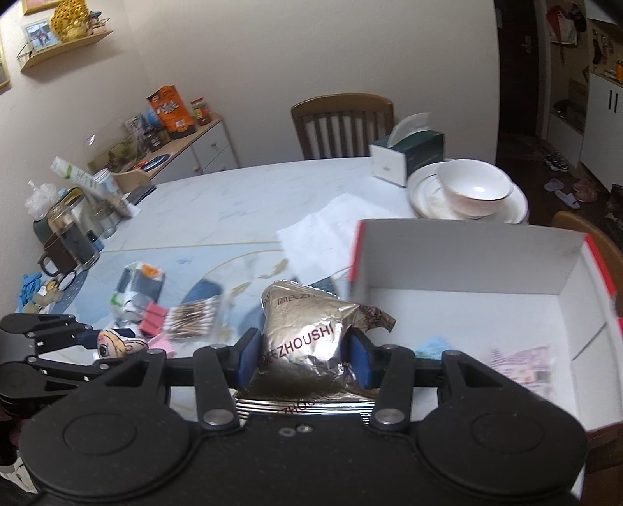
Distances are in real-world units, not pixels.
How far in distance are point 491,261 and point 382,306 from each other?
0.14 metres

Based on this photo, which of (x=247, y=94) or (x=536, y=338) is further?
(x=247, y=94)

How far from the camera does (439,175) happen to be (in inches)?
14.72

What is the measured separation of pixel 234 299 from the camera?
1.342 ft

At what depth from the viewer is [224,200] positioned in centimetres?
63.4

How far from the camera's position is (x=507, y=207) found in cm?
35.9

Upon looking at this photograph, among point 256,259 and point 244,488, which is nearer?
point 244,488

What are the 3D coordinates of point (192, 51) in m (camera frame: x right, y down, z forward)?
(-0.525, -1.005, 1.007)

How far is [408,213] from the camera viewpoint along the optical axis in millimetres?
462

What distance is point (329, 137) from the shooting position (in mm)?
1233

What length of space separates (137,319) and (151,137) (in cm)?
104.5

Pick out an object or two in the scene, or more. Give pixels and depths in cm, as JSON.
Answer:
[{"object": "open red box", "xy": [467, 257], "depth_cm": 29.0}, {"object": "paper sheet", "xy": [323, 238], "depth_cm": 45.7}, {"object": "pink clip", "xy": [154, 319], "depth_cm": 39.0}, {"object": "gold foil snack bag", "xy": [308, 346], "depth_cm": 12.8}, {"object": "blue packet", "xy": [432, 346], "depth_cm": 25.6}, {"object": "pink packet", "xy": [522, 364], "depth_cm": 20.1}]

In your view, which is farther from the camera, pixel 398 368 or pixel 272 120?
pixel 272 120

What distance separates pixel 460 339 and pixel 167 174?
3.353 feet

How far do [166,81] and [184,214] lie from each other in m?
1.04

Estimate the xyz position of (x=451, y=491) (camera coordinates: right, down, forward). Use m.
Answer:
(0.026, 0.040, 0.034)

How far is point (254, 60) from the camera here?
1029 mm

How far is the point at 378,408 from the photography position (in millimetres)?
60
